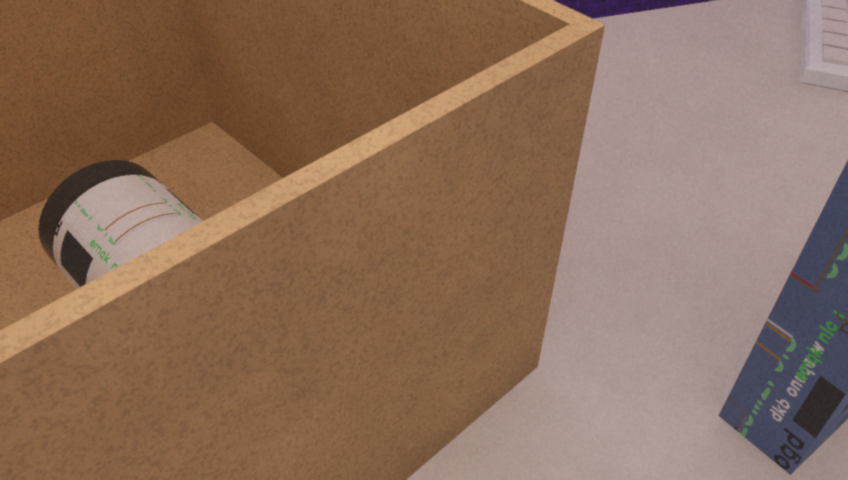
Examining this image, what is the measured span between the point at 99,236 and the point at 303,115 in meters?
0.114

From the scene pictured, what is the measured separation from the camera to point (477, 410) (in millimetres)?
326

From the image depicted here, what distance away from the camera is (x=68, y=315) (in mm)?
150

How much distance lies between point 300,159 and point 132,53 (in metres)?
0.105

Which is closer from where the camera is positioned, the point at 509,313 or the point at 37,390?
the point at 37,390

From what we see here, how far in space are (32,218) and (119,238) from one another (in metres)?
0.123

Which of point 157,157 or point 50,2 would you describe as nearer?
point 50,2

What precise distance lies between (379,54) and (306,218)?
14.7cm

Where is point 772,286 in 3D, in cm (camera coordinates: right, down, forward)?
(17.3, 2.3, 38.8)

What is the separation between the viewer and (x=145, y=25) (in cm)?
40.9

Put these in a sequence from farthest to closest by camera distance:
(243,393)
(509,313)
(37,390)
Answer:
(509,313) > (243,393) > (37,390)

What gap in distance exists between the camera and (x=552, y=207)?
27.3cm

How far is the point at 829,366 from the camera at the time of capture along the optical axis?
27.5 cm

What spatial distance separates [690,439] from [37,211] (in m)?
0.343

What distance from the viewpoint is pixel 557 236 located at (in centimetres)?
29.0

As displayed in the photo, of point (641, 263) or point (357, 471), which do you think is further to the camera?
point (641, 263)

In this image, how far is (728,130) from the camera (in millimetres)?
481

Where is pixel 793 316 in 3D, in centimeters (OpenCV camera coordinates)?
(13.2, 2.7, 27.8)

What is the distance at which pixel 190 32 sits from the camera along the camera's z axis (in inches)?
16.93

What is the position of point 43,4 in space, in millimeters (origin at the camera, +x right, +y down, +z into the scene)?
(-179, -111, 366)

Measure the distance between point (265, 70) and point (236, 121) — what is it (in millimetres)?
66

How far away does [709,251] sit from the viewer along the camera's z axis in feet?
1.330

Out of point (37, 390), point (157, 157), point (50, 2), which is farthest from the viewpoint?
point (157, 157)
